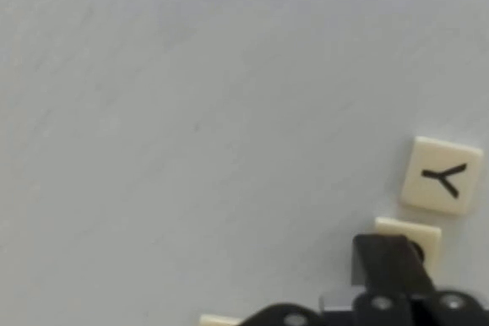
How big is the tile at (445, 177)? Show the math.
True size ≈ 1.9 cm
Edges: (408, 168), (476, 185)
Apparent size = √((476 − 408)² + (185 − 168)²) = 70 px
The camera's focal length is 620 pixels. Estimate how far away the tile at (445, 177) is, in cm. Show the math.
Depth = focal length × true size ÷ apparent size = 620 × 1.9 ÷ 70 = 16.8 cm
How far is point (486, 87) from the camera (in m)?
0.163
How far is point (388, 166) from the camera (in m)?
0.169
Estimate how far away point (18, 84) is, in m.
0.170
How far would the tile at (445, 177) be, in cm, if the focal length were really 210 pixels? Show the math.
Depth = focal length × true size ÷ apparent size = 210 × 1.9 ÷ 70 = 5.7 cm
